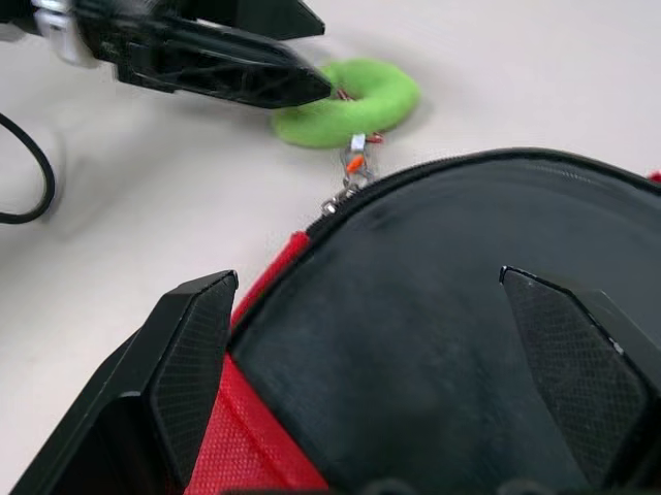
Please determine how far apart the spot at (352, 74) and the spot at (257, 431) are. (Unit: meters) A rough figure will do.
It's about 0.19 meters.

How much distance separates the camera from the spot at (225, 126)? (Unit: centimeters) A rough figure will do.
25 centimeters or so.

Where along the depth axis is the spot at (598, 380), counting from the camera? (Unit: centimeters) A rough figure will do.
The spot at (598, 380) sits about 7 centimeters away.

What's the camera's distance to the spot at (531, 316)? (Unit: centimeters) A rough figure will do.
Roughly 9 centimeters from the viewpoint.

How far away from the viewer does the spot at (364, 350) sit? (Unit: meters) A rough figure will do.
0.14 meters.

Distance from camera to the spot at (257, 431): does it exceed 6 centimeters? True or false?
true

